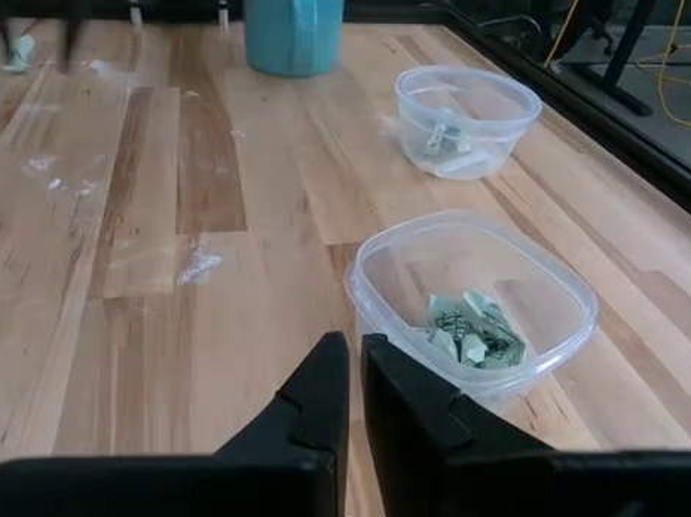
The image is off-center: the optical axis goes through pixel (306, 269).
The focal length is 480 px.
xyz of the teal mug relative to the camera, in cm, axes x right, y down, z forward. (-1.8, -22.8, 45.1)
